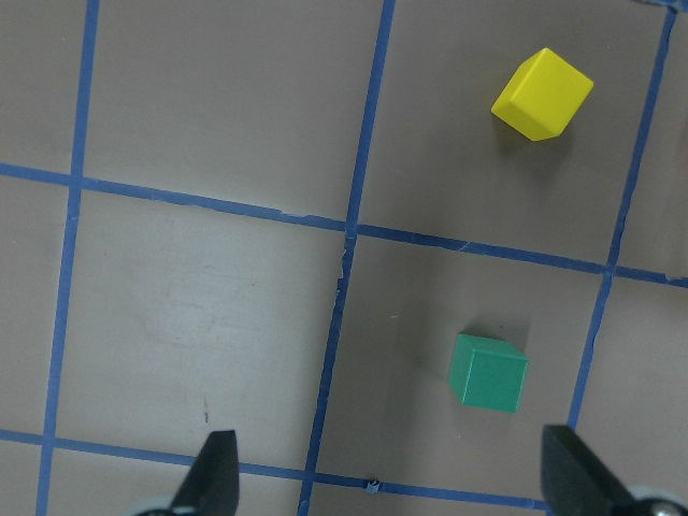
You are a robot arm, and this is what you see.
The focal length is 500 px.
3D dist the point at <214, 268> to the point at <112, 237>:
4 in.
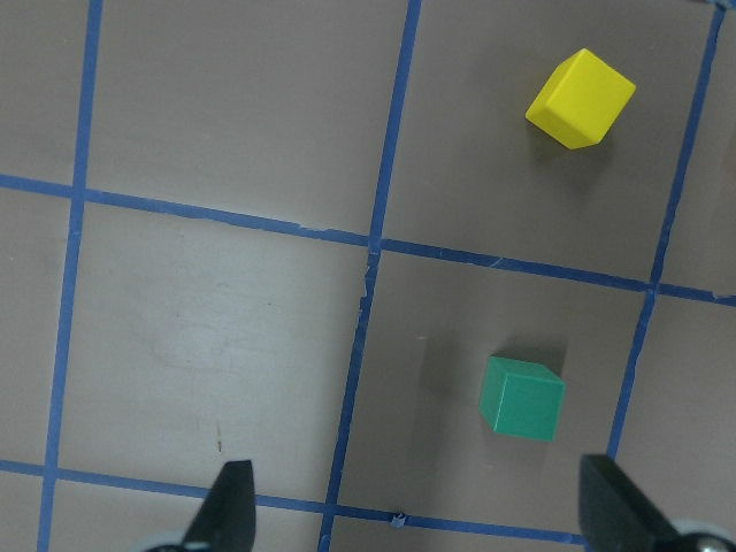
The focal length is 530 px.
3D dist the point at <533, 169> to the point at <651, 139>:
4 in.
